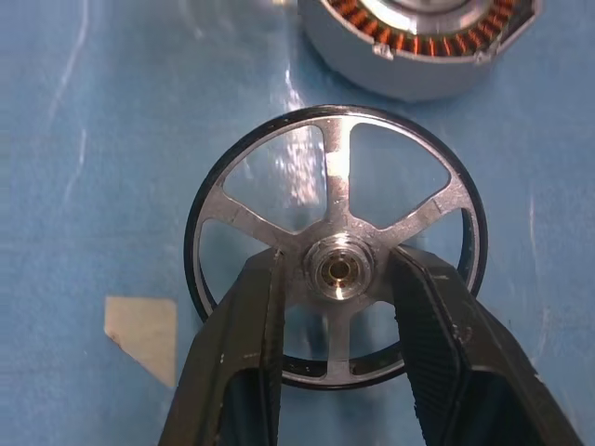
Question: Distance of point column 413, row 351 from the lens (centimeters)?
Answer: About 8.1 centimetres.

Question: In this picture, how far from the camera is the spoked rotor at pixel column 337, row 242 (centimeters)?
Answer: About 9.5 centimetres.

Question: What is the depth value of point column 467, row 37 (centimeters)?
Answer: About 13.3 centimetres.

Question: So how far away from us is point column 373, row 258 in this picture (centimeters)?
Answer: About 9.7 centimetres.

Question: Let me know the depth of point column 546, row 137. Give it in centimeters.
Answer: About 16.3 centimetres.

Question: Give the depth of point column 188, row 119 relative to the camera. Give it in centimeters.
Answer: About 15.0 centimetres.

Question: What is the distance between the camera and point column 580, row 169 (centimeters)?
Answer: About 16.0 centimetres.

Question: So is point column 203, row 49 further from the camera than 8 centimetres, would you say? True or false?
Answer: True.

